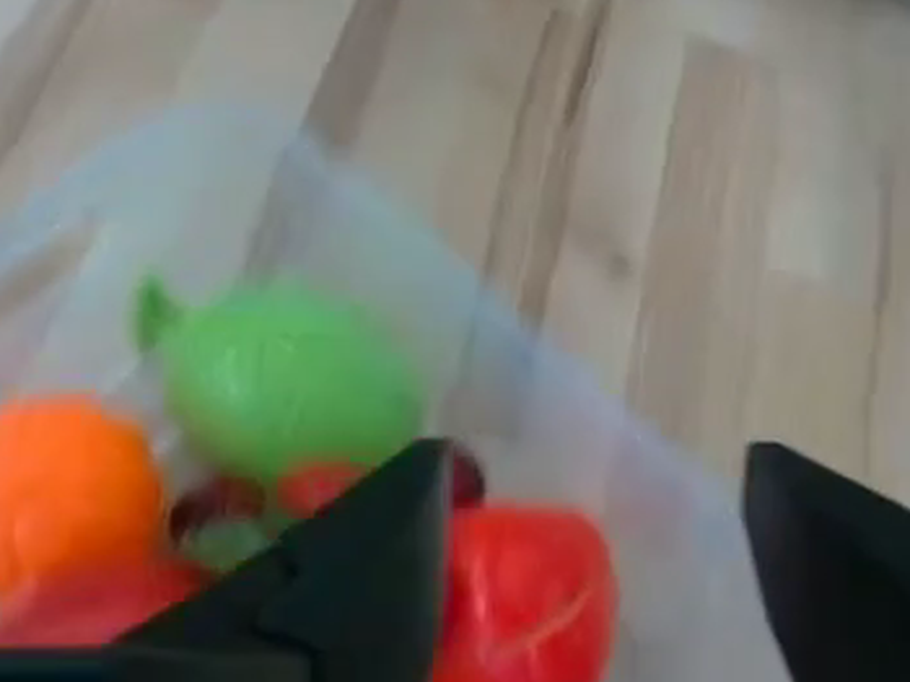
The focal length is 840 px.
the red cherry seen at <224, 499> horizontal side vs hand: left
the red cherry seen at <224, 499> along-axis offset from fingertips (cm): 8.7
